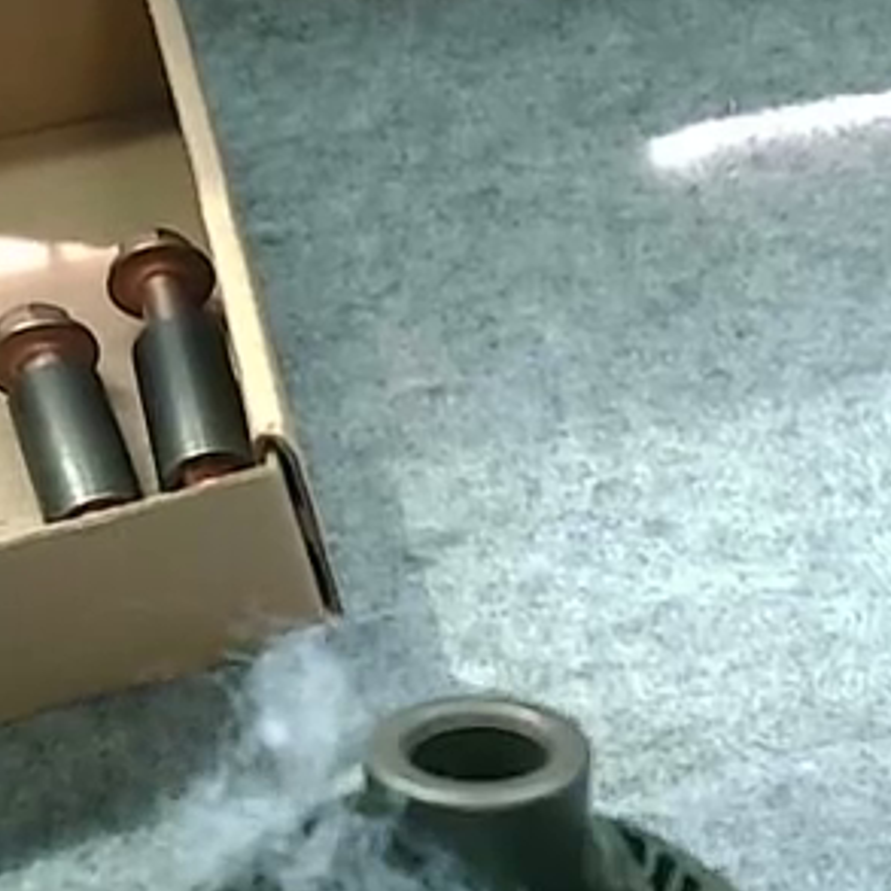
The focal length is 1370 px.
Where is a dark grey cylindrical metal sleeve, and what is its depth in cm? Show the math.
Position in the image: (71, 445)
Edge pixels: (23, 449), (112, 419)
Apparent size = sqrt((112 - 23)**2 + (449 - 419)**2) = 94 px
True size ~ 1.6 cm
Depth = focal length * true size / apparent size = 1370 * 1.6 / 94 = 23.3 cm
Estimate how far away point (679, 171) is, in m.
0.301
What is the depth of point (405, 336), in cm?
27.7
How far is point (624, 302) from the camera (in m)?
0.281
